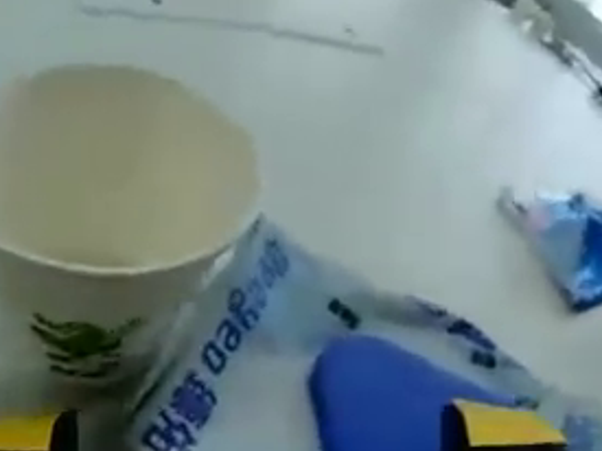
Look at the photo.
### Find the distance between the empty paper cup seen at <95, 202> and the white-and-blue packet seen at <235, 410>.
7.9 centimeters

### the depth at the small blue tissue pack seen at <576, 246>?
27.0 centimeters

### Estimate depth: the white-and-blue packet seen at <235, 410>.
14.0 centimeters

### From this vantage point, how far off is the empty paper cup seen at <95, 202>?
12.9 centimeters

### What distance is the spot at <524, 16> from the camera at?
114.4 centimeters

